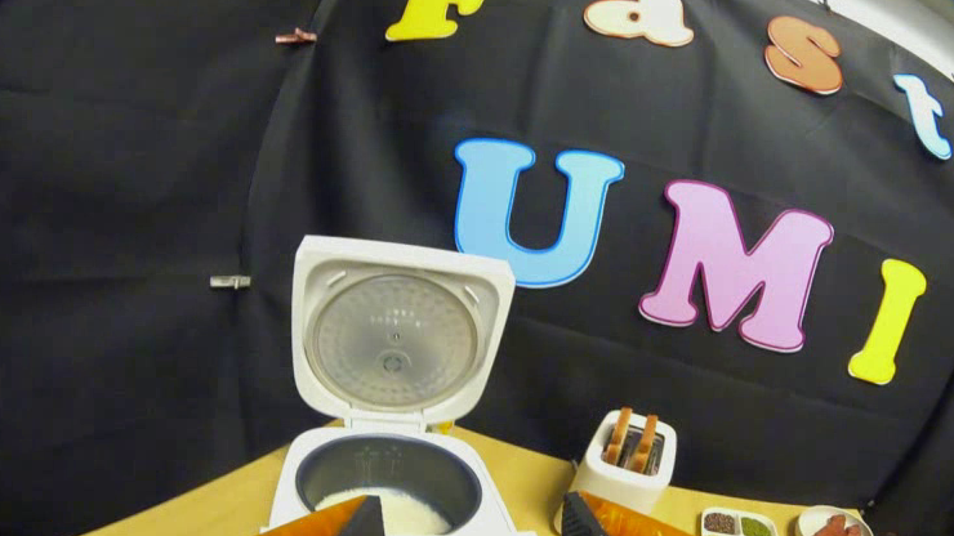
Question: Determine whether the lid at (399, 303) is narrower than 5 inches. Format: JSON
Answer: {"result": false}

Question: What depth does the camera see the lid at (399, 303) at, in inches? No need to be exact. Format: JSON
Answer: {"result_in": 17}

